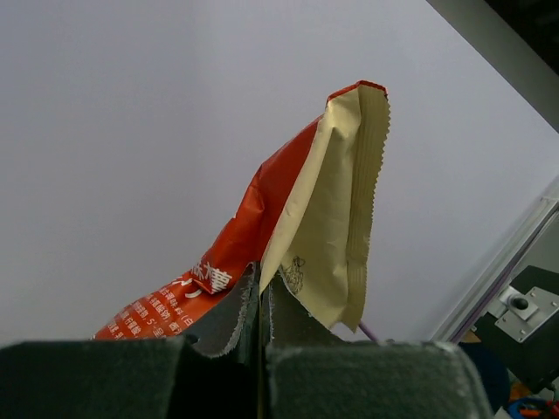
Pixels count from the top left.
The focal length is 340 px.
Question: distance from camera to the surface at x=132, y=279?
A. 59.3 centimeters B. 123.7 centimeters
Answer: A

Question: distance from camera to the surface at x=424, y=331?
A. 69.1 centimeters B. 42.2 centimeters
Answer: A

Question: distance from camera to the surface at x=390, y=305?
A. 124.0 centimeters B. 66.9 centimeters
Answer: B

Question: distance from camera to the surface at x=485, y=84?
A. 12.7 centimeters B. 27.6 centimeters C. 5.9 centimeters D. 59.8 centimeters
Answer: D

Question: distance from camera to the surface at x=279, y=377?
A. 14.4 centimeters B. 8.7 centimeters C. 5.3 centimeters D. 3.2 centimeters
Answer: D

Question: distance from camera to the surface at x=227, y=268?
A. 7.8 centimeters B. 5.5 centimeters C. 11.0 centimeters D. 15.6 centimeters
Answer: D

